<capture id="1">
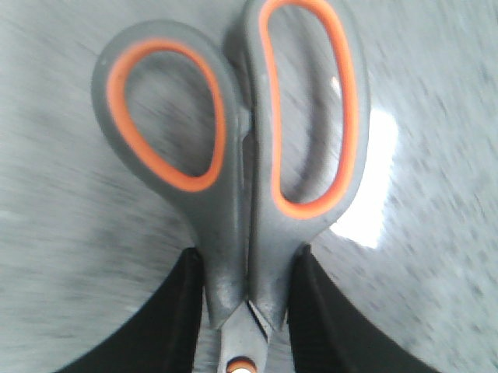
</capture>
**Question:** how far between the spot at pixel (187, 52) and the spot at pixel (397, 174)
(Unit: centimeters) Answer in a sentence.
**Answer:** It comes to 9.0 centimetres.

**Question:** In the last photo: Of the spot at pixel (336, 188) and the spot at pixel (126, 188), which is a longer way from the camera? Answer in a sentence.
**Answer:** That's the spot at pixel (126, 188).

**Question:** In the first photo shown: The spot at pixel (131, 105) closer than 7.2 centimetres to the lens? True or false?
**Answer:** false

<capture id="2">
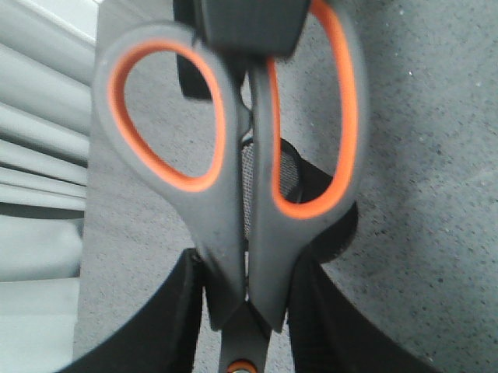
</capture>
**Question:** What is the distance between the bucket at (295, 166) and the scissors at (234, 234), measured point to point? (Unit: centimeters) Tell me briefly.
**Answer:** Around 16.9 centimetres, point to point.

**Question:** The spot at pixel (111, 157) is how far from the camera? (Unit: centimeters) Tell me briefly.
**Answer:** Approximately 61.1 centimetres.

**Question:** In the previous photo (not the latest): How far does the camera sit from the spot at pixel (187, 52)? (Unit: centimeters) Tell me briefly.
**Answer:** Estimated at 10.8 centimetres.

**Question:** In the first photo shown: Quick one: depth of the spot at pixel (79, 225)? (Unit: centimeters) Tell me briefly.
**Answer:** 15.7 centimetres or so.

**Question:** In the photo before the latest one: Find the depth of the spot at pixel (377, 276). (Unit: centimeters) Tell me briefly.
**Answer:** 15.0 centimetres.

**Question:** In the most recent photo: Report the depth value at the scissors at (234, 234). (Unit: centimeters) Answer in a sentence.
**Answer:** I'd estimate 10.2 centimetres.

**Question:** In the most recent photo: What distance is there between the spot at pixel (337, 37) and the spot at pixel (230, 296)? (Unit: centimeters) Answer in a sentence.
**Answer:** It comes to 7.5 centimetres.

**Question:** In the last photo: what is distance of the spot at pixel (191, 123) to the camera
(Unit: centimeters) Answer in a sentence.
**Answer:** It's 51.5 centimetres away.

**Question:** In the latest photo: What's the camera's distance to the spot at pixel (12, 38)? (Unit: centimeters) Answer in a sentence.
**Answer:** Its depth is about 67.7 centimetres.

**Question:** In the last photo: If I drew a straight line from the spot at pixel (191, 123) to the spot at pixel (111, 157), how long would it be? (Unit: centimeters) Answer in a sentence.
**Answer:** It's about 17.5 centimetres.

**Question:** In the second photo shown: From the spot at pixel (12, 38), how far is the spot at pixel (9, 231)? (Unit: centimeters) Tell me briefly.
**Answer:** roughly 34.8 centimetres

